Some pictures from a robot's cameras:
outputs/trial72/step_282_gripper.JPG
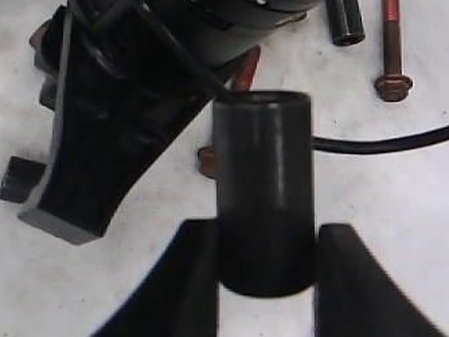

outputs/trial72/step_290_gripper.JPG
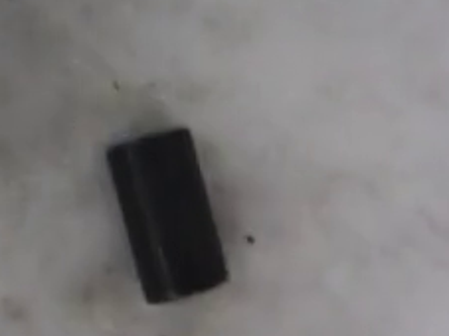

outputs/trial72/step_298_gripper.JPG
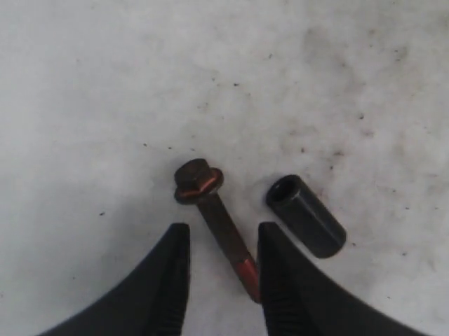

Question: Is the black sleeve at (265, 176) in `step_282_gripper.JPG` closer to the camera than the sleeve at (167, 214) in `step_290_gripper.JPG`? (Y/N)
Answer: Y

